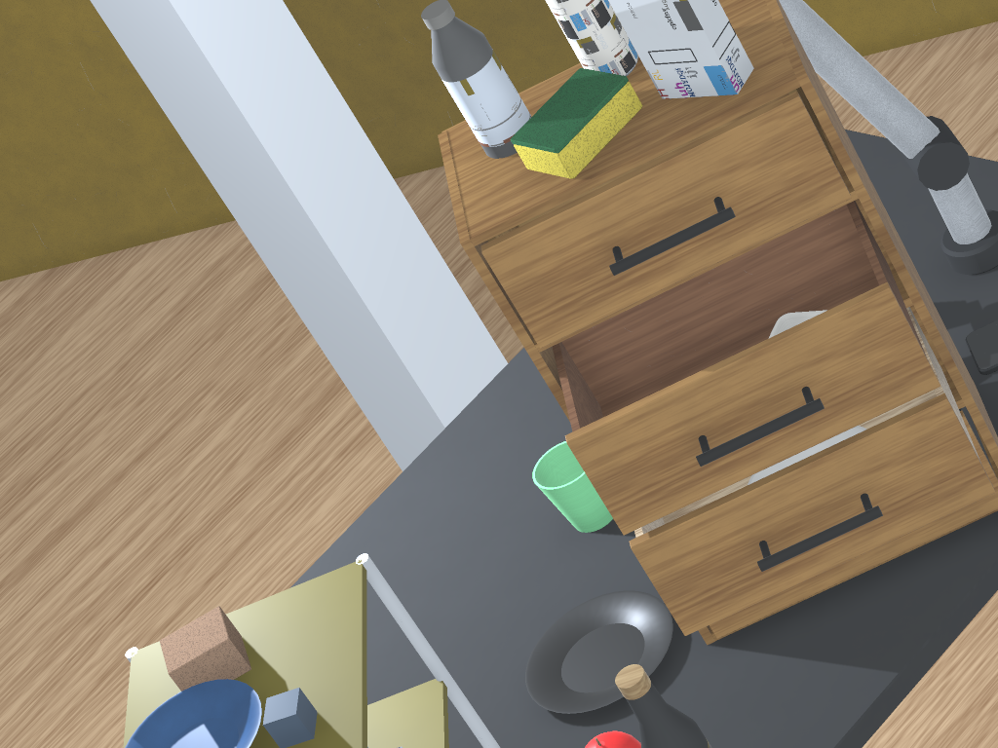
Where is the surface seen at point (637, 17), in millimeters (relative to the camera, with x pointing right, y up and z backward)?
(131, 337, -3003)

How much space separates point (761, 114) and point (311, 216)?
200.8 centimetres

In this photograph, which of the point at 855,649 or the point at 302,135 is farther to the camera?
the point at 302,135

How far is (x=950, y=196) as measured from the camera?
3571 mm

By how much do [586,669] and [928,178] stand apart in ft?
2.193

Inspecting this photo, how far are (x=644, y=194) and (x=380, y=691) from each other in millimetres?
797

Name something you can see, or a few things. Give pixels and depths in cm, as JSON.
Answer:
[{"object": "cup", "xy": [570, 489], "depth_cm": 354.7}, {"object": "sponge", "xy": [576, 123], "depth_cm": 303.5}]

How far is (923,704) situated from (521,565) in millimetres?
1110

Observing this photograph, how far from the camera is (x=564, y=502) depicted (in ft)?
11.692

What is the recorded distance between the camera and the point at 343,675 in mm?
3009

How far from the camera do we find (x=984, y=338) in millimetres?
3518

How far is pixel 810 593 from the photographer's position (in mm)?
3329

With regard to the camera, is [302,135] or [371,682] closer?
[371,682]

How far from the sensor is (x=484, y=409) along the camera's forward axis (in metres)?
3.874

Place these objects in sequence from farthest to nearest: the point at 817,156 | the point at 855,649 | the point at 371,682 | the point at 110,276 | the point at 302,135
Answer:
the point at 110,276
the point at 302,135
the point at 371,682
the point at 855,649
the point at 817,156

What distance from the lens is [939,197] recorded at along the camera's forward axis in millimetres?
3578

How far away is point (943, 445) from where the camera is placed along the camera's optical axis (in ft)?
10.022

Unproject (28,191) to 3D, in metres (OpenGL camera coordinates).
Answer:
(-0.963, 0.374, -6.527)
